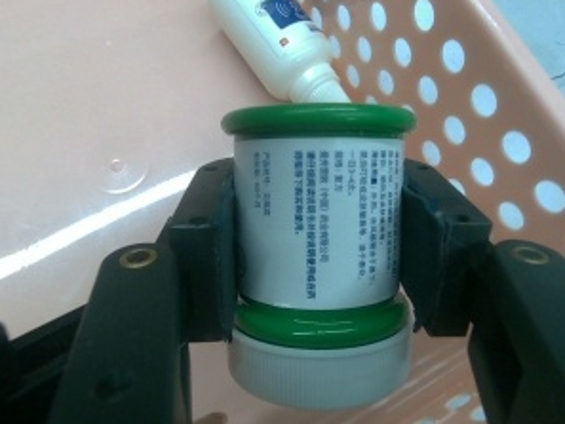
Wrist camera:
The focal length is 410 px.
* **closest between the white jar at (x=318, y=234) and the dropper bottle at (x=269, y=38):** The white jar
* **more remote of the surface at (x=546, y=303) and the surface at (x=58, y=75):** The surface at (x=58, y=75)
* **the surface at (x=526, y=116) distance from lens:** 99 mm
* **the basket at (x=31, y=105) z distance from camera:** 172 mm
